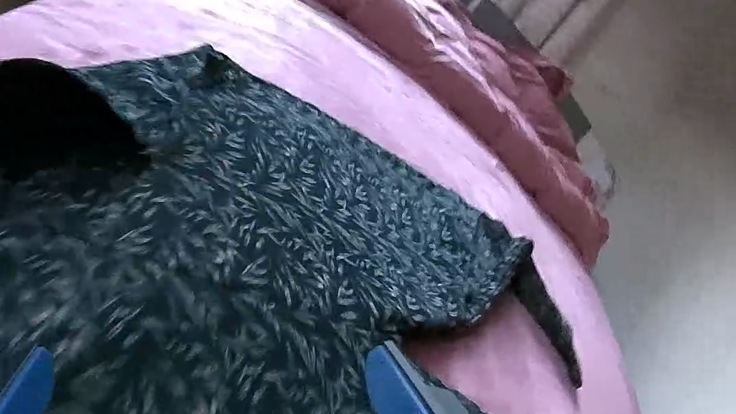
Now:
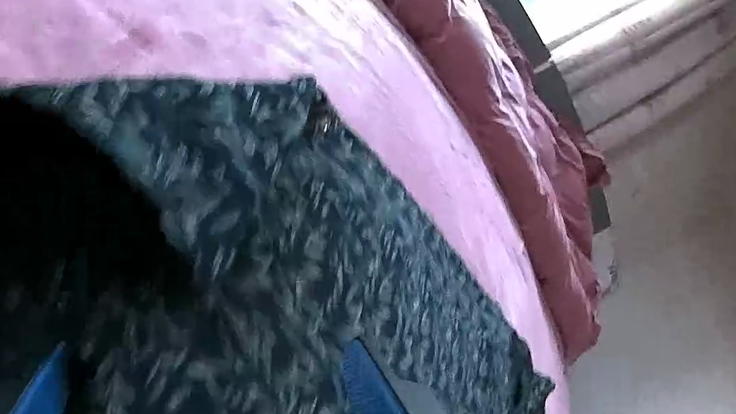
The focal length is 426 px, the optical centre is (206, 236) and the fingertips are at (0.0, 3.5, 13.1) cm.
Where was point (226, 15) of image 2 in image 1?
[150, 29]
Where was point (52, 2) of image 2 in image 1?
[32, 46]
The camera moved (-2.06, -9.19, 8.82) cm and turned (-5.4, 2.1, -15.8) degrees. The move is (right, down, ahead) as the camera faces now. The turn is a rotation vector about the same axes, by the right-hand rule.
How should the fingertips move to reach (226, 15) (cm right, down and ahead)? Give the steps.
In image 1: (150, 29)
Lens distortion: too large to triangulate
Estimated depth: about 27.1 cm
Right of the camera: about 1.4 cm
Down from the camera: about -15.6 cm
Offset = (right, down, depth) - fingertips = (1.4, -15.6, 27.1) - (0.0, 3.5, 13.1) = (1.4, -19.1, 14.0) cm
Between the fingers? no
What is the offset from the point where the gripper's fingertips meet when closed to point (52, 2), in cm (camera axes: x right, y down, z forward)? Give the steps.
In image 1: (32, 46)
Lens distortion: too large to triangulate
Estimated depth: about 18.3 cm
Right of the camera: about -7.8 cm
Down from the camera: about -12.0 cm
Offset = (right, down, depth) - fingertips = (-7.8, -12.0, 18.3) - (0.0, 3.5, 13.1) = (-7.8, -15.5, 5.2) cm
Between the fingers? no
